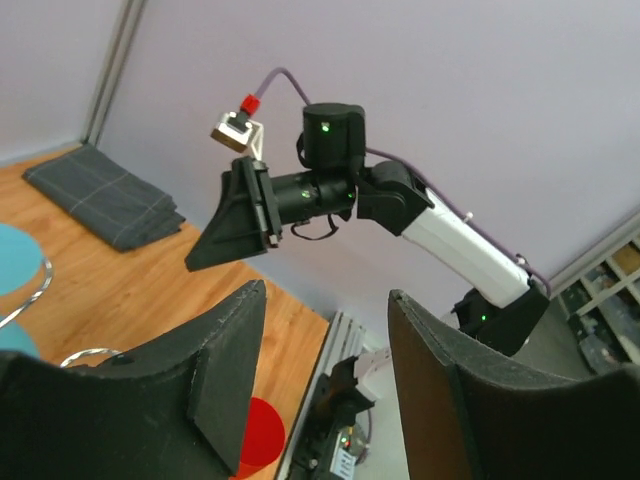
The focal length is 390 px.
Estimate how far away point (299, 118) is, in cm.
79.9
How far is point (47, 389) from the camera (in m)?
0.039
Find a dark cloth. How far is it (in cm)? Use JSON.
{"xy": [121, 207], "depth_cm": 78.5}
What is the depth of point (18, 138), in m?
0.744
